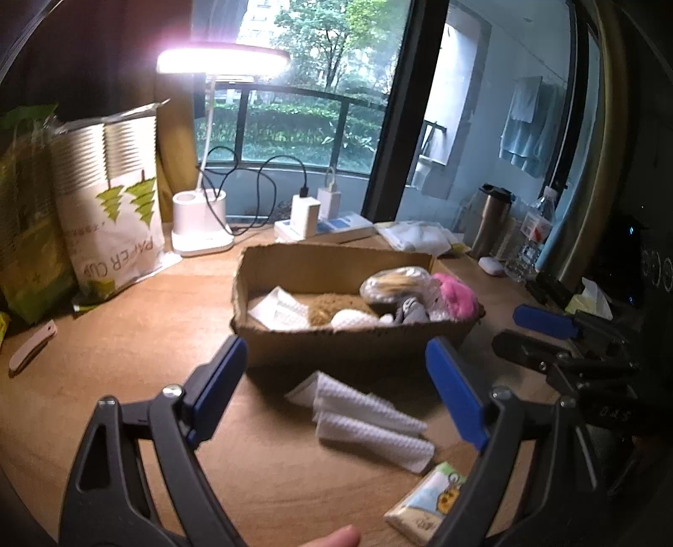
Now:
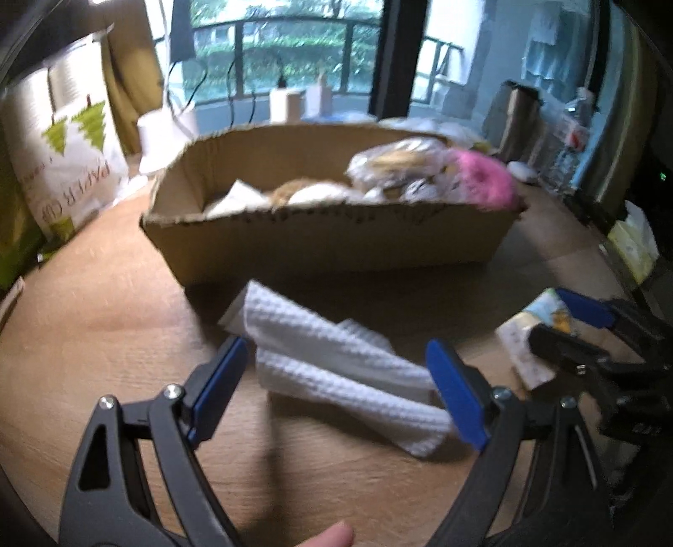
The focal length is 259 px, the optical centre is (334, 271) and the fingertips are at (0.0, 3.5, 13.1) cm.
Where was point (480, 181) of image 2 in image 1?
[454, 302]
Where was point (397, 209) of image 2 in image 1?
[402, 328]
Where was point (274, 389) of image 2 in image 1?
[329, 436]
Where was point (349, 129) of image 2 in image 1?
[363, 250]
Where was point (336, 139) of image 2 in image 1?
[352, 258]
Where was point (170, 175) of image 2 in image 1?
[237, 283]
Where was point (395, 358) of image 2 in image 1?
[400, 413]
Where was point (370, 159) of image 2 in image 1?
[379, 281]
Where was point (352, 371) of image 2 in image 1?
[376, 422]
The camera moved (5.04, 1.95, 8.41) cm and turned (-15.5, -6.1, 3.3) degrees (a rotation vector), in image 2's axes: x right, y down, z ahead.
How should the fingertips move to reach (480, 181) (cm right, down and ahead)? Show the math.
Same point in image 1: (454, 302)
Lens distortion: too large to triangulate
Estimated depth ≈ 14.1 cm
Right of the camera ≈ 9.5 cm
Down from the camera ≈ -5.8 cm
From the fingertips = (right, down, depth) - fingertips = (9.5, -5.8, 14.1) - (0.0, 3.5, 13.1) = (9.5, -9.3, 1.0) cm
Is that point where the fingertips would close? no
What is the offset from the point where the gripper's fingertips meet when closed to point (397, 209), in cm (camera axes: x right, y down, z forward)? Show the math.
Same point in image 1: (402, 328)
Lens distortion: too large to triangulate
Estimated depth ≈ 12.9 cm
Right of the camera ≈ 3.3 cm
Down from the camera ≈ -3.2 cm
From the fingertips = (right, down, depth) - fingertips = (3.3, -3.2, 12.9) - (0.0, 3.5, 13.1) = (3.3, -6.7, -0.2) cm
Is that point where the fingertips would close? no
